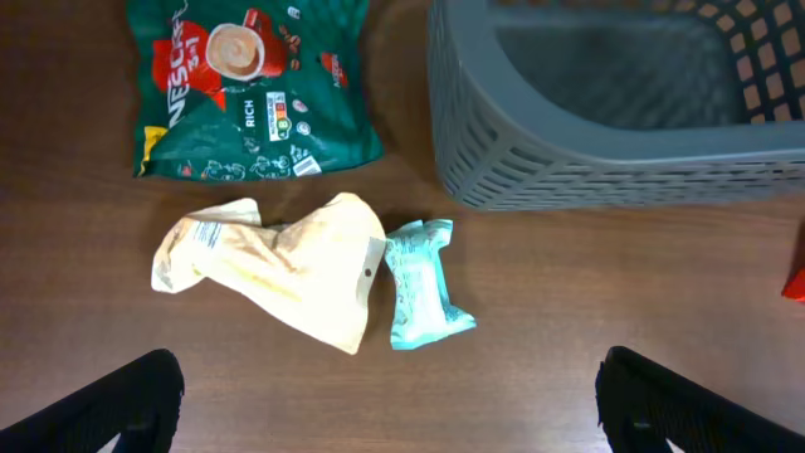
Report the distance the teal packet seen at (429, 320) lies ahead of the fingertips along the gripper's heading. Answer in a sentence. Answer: Only counting the approach direction, the teal packet seen at (429, 320) is forward of the fingertip plane by 230 millimeters.
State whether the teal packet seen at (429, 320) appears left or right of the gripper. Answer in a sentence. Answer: The teal packet seen at (429, 320) is positioned to the gripper's right.
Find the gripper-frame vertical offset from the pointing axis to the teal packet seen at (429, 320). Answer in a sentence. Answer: The TCP, moving up or down in the end effector's frame to center on the teal packet seen at (429, 320), needs to go 170 millimeters down.
